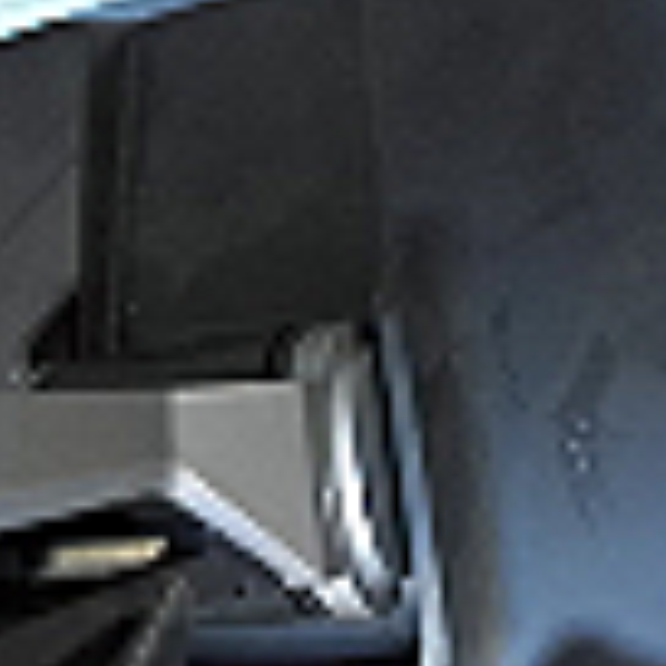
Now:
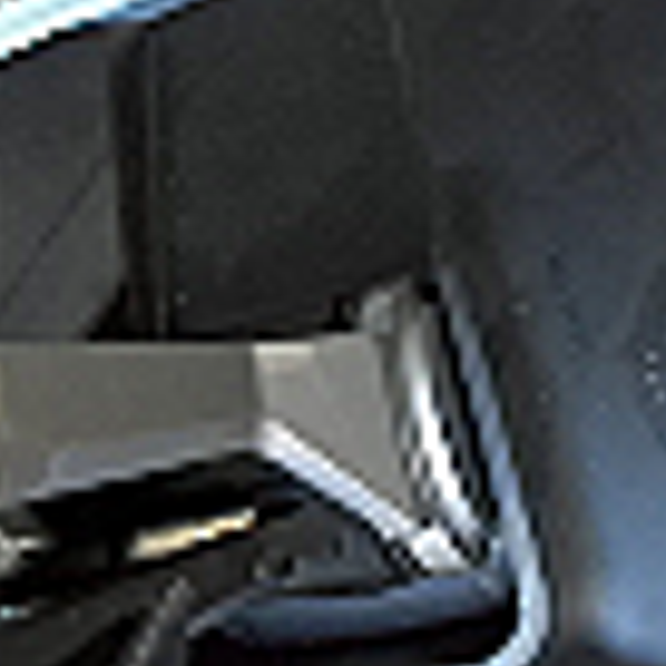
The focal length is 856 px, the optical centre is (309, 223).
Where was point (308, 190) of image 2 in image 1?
[270, 215]
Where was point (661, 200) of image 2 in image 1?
[608, 270]
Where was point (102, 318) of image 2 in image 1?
[53, 319]
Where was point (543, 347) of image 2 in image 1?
[477, 402]
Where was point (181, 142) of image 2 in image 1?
[152, 150]
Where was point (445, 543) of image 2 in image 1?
[350, 591]
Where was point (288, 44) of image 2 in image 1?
[269, 64]
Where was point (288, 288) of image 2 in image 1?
[239, 311]
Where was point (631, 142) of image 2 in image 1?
[586, 208]
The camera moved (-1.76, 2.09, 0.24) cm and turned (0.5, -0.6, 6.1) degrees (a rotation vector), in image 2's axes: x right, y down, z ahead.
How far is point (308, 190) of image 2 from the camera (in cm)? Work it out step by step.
In image 1: (270, 215)
Lens distortion: small
Without the rotation = (270, 215) rotated by (-0.5, 0.6, -6.1) degrees = (279, 226)
Shift in y = 226 - 190 = 36 px
Pixels from centre = 226 - 223 = 3 px
Depth = (focal length * move down - pixels from centre * move ahead) / shift = (856 * 2.09 - 3 * 0.24) / 36 = (1789.04 - 0.72) / 36 = 1788.32 / 36 = 49.7 cm
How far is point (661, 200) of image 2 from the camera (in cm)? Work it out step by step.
In image 1: (608, 270)
Lens distortion: small
Without the rotation = (608, 270) rotated by (-0.5, 0.6, -6.1) degrees = (622, 245)
Shift in y = 245 - 200 = 45 px
Pixels from centre = 245 - 223 = 22 px
Depth = (focal length * move down - pixels from centre * move ahead) / shift = (856 * 2.09 - 22 * 0.24) / 45 = (1789.04 - 5.28) / 45 = 1783.76 / 45 = 39.6 cm
